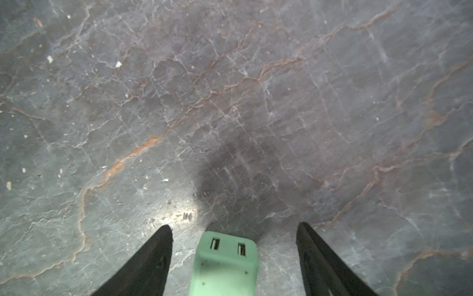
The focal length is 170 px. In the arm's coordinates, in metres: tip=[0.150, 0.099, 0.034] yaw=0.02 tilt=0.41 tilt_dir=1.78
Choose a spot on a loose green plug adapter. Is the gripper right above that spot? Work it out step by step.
Loose green plug adapter: at (225, 261)
Spot straight below the gripper: (236, 214)
Error right in the image: about -0.005 m
Error up in the image: about -0.017 m
Image right, in the arm's axes = (cos(yaw), sin(yaw)) = (cos(0.02), sin(0.02)) = (1.000, 0.020)
Image up, in the arm's axes = (-sin(yaw), cos(yaw)) = (-0.020, 1.000)
Move = error right * image right + error up * image up = -0.005 * (1.000, 0.020) + (-0.017) * (-0.020, 1.000) = (-0.005, -0.017) m
New position = tip + move = (0.150, 0.099) + (-0.005, -0.017) = (0.145, 0.082) m
Distance to move = sqrt((-0.005)^2 + (-0.017)^2) = 0.018 m
Lined up (within 0.02 m)? 0.018 < 0.02, so yes
